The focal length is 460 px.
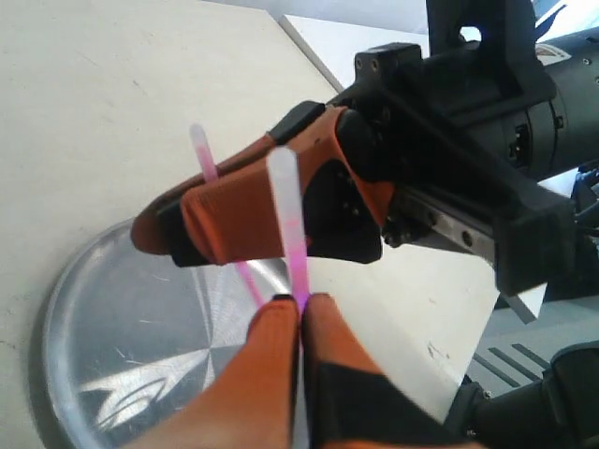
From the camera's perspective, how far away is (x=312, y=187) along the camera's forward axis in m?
0.19

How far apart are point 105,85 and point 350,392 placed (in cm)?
52.7

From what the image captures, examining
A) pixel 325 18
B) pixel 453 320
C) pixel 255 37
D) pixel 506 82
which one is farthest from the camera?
pixel 325 18

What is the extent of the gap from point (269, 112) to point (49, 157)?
346 mm

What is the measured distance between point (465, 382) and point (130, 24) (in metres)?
0.64

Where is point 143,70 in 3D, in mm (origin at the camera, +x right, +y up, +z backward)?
(-193, 166, -579)

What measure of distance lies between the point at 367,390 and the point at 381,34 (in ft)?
4.39

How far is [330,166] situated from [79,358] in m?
0.26

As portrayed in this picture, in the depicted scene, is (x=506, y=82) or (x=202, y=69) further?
(x=202, y=69)

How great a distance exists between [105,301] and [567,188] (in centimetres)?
157.9

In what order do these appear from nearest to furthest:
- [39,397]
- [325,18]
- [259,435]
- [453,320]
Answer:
[259,435] < [39,397] < [453,320] < [325,18]

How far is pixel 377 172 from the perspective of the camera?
179mm

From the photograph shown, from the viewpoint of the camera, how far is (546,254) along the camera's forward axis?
0.14 m

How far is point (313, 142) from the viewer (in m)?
0.18

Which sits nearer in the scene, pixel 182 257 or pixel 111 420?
pixel 182 257

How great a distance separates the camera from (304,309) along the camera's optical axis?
0.10 m

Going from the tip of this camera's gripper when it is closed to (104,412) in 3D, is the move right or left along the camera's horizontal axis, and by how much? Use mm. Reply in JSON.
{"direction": "left", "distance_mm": 134}

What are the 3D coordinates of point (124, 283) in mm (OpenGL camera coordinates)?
(-144, -67, -384)

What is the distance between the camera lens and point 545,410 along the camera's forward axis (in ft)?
1.49

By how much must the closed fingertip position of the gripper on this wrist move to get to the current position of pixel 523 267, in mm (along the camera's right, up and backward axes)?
(64, 13, -16)

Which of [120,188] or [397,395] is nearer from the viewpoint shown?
[397,395]

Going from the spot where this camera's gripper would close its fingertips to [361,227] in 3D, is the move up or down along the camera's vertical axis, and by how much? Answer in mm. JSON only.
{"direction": "up", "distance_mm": 22}

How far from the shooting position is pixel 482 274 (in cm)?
79.6

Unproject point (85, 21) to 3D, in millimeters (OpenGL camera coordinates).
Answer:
(-261, 224, -572)

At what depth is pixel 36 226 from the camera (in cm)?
37.2

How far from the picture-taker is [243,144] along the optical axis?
60.8cm

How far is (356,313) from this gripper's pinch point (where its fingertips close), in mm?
437
